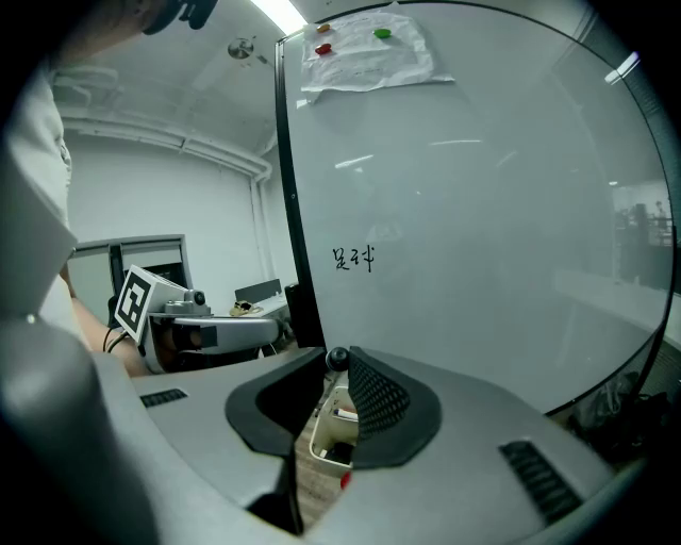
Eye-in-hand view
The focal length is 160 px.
**Question:** Hey, which is nearer the camera, point (331, 193) or point (246, 245)?
**Answer:** Point (331, 193)

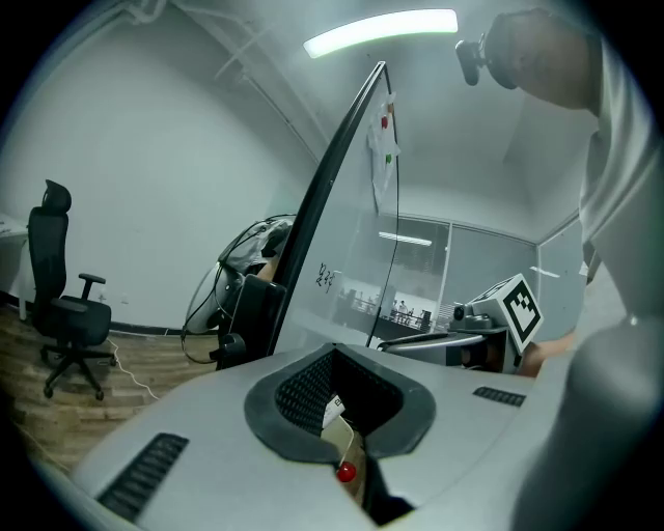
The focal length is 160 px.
**Question:** Hey, which is nearer the camera, point (433, 288) or point (313, 351)?
**Answer:** Point (313, 351)

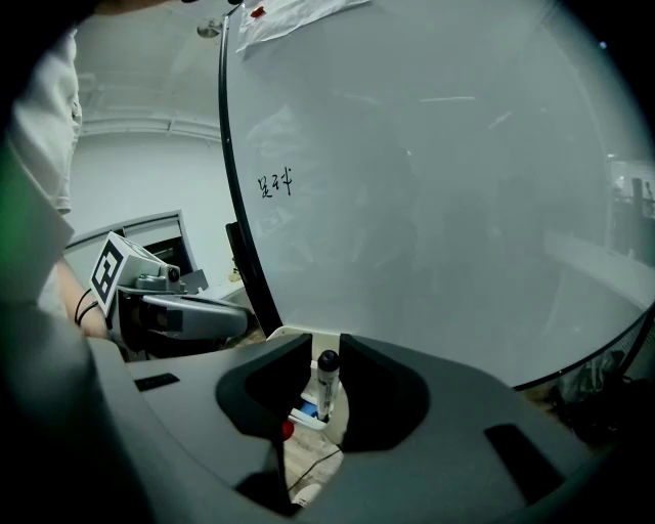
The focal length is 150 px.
**Question:** Hey, which is nearer the camera, point (224, 273) or point (316, 274)?
**Answer:** Point (316, 274)

